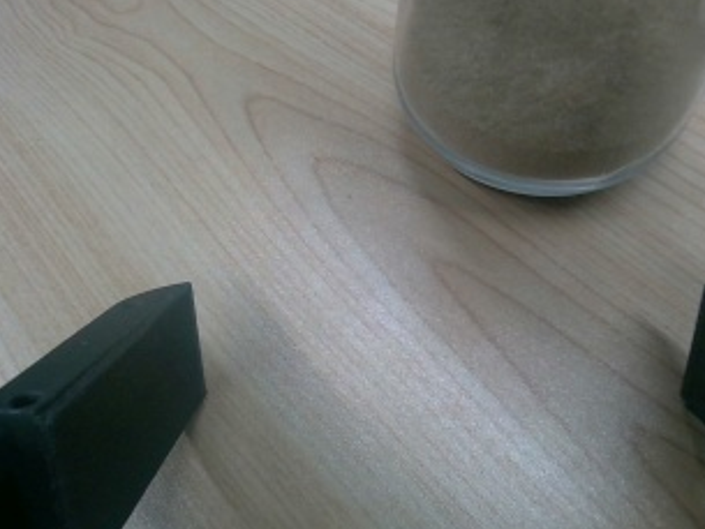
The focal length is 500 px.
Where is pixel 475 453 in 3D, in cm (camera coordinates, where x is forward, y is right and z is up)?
(7.1, 1.8, -2.7)

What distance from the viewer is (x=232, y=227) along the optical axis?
0.093m

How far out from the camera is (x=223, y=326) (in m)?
0.084

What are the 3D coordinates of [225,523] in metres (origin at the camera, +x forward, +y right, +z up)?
(0.070, -0.017, -0.035)

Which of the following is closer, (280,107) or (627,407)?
(627,407)

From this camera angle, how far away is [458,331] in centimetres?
8.0

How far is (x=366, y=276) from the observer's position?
86 mm

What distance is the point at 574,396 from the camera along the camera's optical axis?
0.073 metres

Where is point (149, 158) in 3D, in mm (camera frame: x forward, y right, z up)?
(102, -39, 21)

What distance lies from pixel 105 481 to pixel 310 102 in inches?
3.12

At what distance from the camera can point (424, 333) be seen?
0.263 feet

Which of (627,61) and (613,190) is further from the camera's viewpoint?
(613,190)

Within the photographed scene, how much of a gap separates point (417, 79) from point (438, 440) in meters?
0.058

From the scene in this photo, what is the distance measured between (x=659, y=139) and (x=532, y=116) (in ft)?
0.080

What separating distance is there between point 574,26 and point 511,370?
1.94 inches

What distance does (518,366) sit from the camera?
0.250 ft

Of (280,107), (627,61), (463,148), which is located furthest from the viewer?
(280,107)

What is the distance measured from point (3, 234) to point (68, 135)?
0.024m

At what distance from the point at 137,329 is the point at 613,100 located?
0.069 meters

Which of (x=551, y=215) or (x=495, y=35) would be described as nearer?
(x=495, y=35)

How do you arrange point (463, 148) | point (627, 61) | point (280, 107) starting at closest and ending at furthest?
point (627, 61) < point (463, 148) < point (280, 107)

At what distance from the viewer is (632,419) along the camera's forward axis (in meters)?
0.071

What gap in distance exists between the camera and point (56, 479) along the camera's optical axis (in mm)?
45
